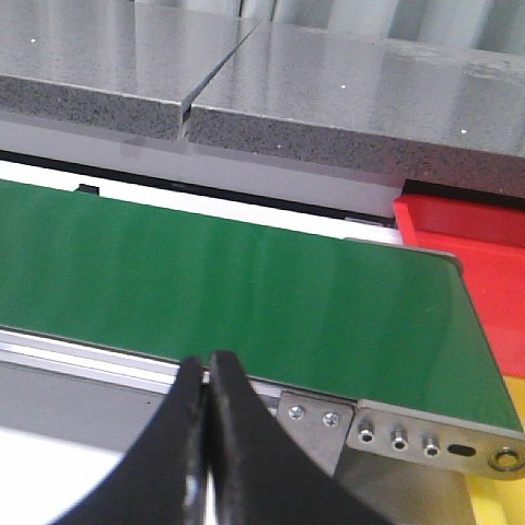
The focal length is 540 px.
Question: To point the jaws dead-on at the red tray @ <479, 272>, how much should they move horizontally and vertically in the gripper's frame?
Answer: In the gripper frame, pointing the fingers straight at the red tray @ <479, 272> calls for a shift of 24.0 cm to the right and 11.8 cm down.

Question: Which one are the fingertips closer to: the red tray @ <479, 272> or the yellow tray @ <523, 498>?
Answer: From the fingertips, the nearer of the red tray @ <479, 272> and the yellow tray @ <523, 498> is the yellow tray.

